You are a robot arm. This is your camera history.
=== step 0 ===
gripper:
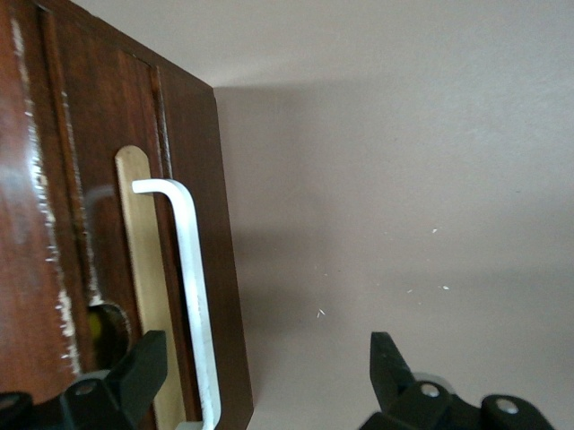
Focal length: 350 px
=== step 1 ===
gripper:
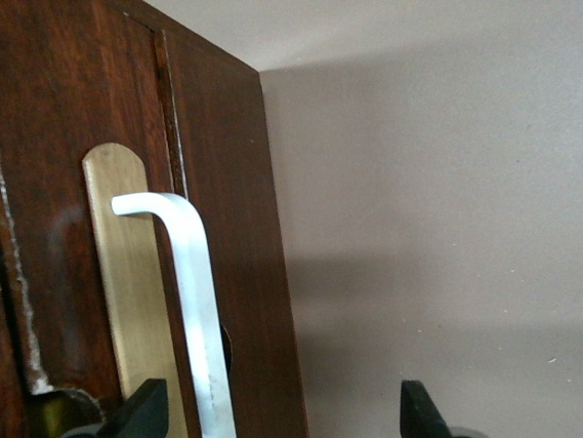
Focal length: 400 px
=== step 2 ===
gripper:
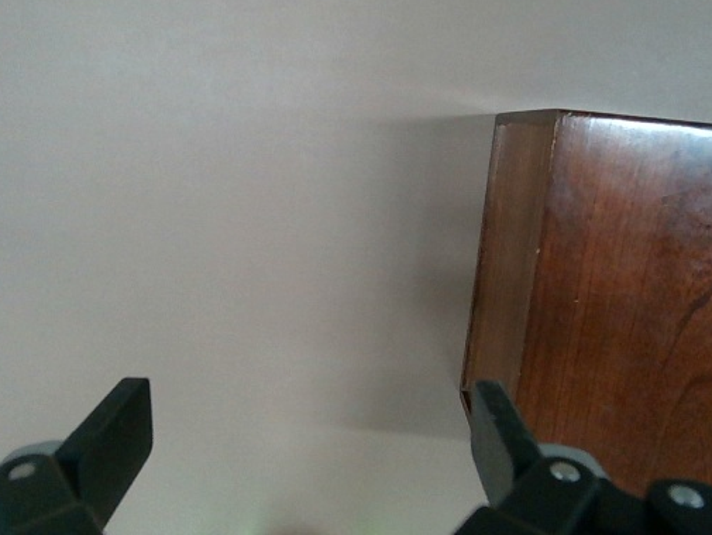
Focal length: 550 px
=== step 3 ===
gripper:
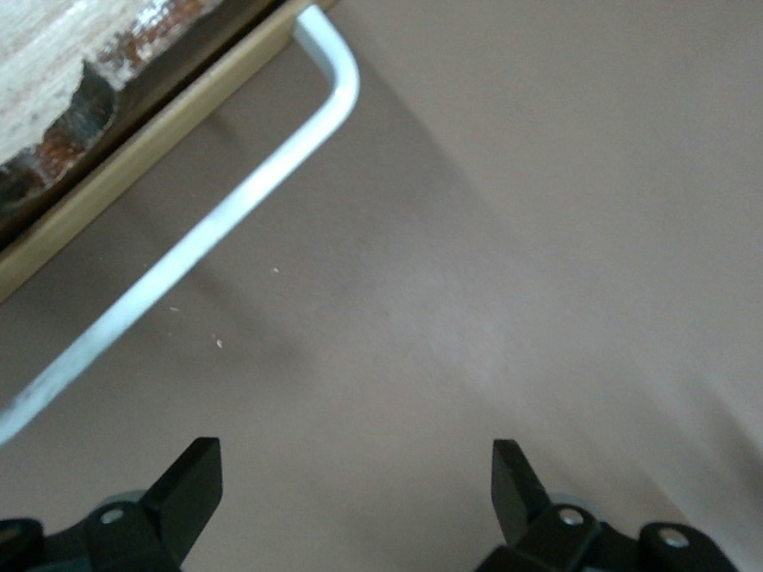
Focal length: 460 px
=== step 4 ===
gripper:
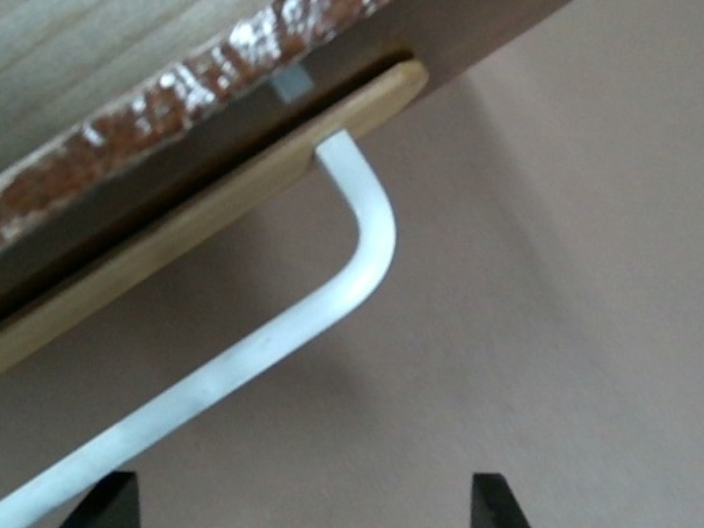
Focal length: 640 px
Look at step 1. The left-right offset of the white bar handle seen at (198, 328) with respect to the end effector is 3.0 centimeters to the left.
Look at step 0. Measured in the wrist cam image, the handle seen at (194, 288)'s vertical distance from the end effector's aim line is 1.9 centimeters up.
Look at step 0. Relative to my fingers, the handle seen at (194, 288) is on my left.
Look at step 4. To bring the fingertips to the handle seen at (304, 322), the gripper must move 0.3 centimeters to the right, 5.7 centimeters up and 4.0 centimeters back.
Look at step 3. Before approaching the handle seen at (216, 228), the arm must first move 4.0 centimeters to the left and 8.3 centimeters up.
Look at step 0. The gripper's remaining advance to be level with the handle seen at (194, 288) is 3.8 centimeters.
